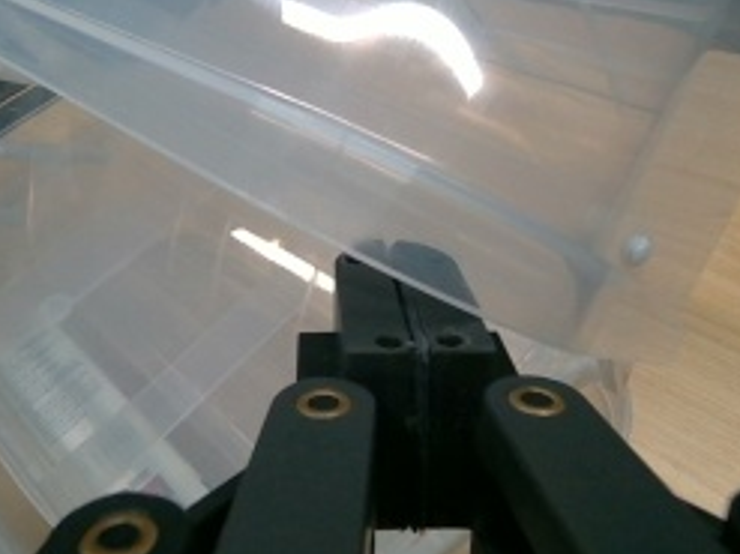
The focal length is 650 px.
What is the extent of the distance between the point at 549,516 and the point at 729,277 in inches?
14.03

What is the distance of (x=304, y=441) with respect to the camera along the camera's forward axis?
6.5 centimetres

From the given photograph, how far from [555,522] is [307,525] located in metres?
0.020

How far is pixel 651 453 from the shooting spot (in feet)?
1.011

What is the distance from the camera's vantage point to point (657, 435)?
31.3 cm

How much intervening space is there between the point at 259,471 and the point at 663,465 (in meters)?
0.289

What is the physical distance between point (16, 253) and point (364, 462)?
1.244ft

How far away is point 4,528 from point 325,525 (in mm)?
234

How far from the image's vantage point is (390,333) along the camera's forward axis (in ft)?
0.279

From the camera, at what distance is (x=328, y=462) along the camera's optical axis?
6.2cm

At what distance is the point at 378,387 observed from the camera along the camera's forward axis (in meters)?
0.081

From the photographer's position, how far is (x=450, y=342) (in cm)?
8.6

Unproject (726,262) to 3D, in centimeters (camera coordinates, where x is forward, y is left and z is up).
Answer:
(37.0, -19.6, 0.9)

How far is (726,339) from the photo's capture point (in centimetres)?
34.0

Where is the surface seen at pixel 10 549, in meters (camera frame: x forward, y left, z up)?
(0.222, 0.124, -0.094)

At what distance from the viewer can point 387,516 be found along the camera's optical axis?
0.081 metres

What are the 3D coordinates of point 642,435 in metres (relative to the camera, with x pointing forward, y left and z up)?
(0.314, -0.127, -0.074)
